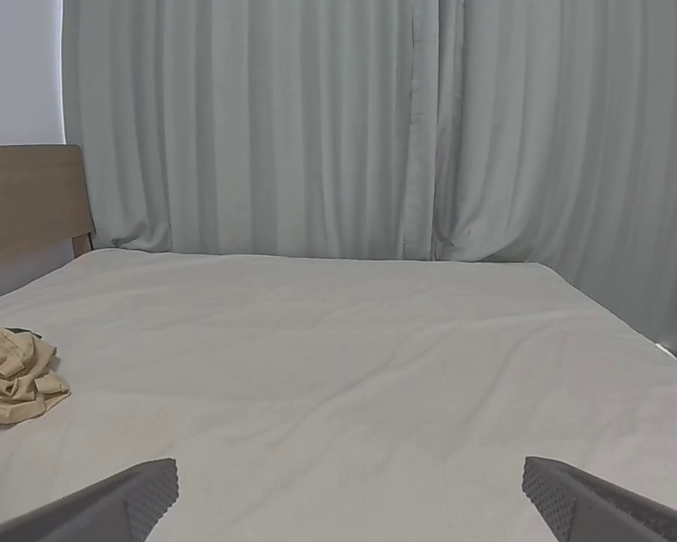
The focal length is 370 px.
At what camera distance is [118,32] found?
124.4 cm

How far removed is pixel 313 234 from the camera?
4.898 feet

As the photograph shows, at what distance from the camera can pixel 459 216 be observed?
1.413 m

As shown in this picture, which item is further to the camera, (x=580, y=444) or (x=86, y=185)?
(x=86, y=185)

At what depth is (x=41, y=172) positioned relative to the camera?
119.7 cm

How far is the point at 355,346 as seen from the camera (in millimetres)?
763

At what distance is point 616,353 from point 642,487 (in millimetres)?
430

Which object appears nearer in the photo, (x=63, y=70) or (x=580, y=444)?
(x=580, y=444)

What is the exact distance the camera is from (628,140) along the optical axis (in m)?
1.182

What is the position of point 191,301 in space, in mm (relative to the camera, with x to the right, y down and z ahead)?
(-407, 83, 993)

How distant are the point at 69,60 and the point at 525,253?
2.085 meters

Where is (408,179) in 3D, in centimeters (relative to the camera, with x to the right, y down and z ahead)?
(26.1, -34.3, 136.6)

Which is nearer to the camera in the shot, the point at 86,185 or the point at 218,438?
the point at 218,438

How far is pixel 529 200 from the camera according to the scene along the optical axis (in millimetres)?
1313

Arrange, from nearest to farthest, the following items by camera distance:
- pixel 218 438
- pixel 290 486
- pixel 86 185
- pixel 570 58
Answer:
pixel 290 486 < pixel 218 438 < pixel 570 58 < pixel 86 185

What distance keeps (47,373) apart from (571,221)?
1707 mm

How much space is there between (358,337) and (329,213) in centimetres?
73.9

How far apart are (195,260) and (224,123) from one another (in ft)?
1.781

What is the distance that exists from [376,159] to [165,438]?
119.4cm

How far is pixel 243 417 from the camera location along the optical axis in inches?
21.07

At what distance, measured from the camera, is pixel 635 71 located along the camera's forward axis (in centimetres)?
110.0

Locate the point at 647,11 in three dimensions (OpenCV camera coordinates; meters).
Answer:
(1.232, -1.052, 1.029)

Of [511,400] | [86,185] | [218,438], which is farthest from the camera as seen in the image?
[86,185]
